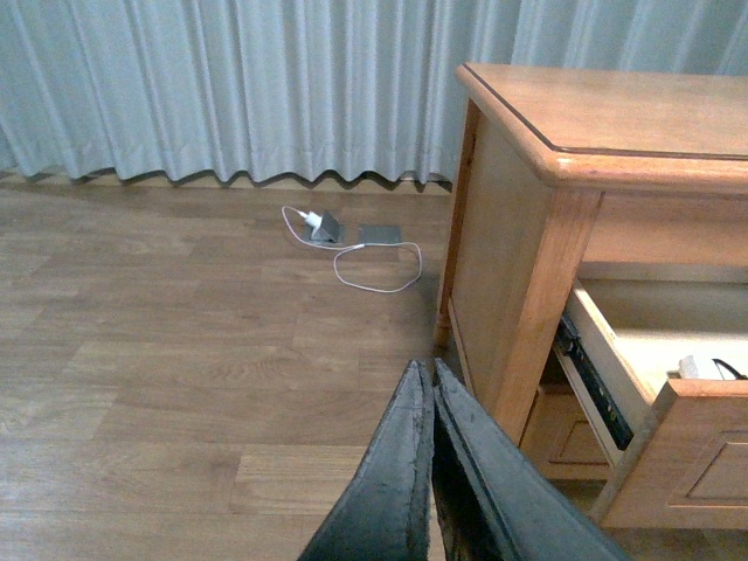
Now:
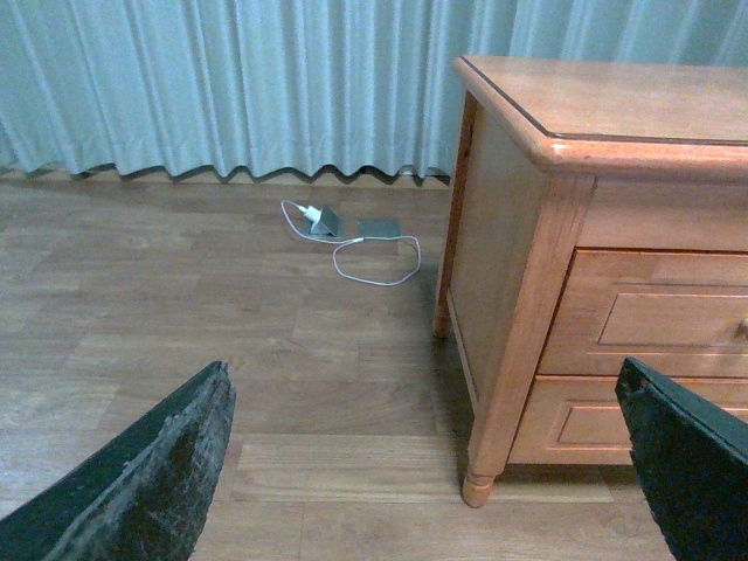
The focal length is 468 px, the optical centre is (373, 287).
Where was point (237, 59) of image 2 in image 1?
[239, 64]
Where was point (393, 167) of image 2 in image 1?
[394, 173]
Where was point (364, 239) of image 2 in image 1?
[364, 245]
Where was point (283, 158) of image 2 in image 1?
[284, 163]
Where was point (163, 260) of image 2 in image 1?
[162, 265]
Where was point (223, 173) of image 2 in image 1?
[224, 178]
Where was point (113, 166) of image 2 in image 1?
[114, 170]
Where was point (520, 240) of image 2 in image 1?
[524, 253]
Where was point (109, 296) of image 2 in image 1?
[108, 302]
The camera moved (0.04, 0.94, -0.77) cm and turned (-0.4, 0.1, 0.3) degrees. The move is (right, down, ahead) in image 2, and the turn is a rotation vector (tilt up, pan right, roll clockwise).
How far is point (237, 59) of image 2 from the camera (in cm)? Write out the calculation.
In image 1: (239, 64)
Lens distortion: small
With the camera's turn undone = (239, 64) rotated by (0.4, -0.1, -0.3) degrees = (236, 61)
Disparity in y = 61 - 59 = 2 px, too small to triangulate
Depth by eye ≈ 141.6 cm
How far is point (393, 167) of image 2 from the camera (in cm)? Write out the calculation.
In image 1: (394, 173)
Lens distortion: small
With the camera's turn undone = (394, 173) rotated by (0.4, -0.1, -0.3) degrees = (393, 169)
Disparity in y = 169 - 167 = 2 px, too small to triangulate
Depth by eye ≈ 163.2 cm
